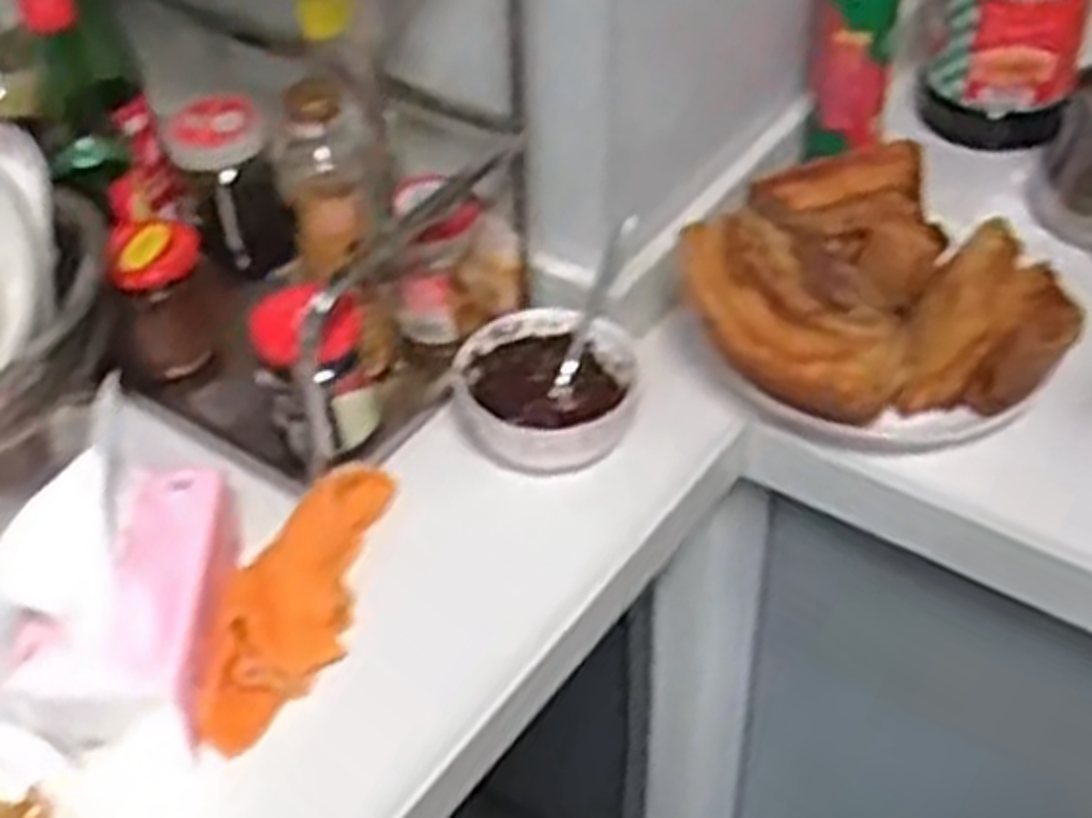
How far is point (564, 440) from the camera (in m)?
0.910
